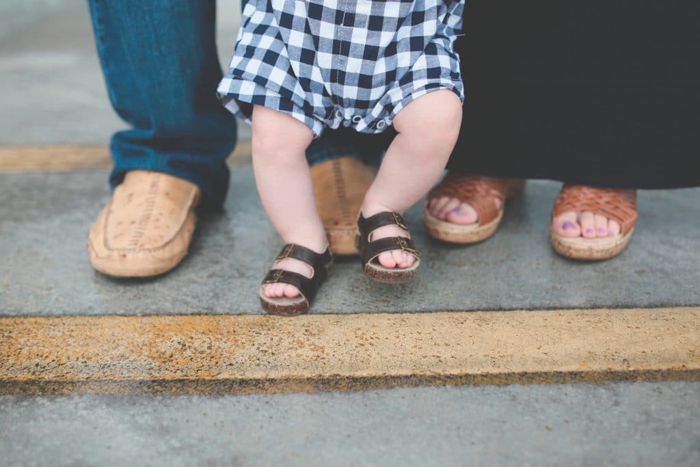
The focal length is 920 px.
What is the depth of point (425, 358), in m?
0.821
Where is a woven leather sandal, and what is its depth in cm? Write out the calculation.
Location: (476, 199)
Opposite edges: (426, 228), (523, 180)
Span in pixels = sqrt((523 - 426)^2 + (228 - 180)^2) = 108 px
Physical span: about 12.0 cm
Depth = focal length * physical span / span in pixels = 920 * 12.0 / 108 = 102.2 cm
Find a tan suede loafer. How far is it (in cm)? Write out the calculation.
Location: (143, 226)
Opposite edges: (100, 271), (186, 181)
Span in pixels = sqrt((186 - 100)^2 + (271 - 181)^2) = 124 px
Physical span: about 13.3 cm
Depth = focal length * physical span / span in pixels = 920 * 13.3 / 124 = 98.7 cm
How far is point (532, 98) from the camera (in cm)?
97.4
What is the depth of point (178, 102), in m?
1.001
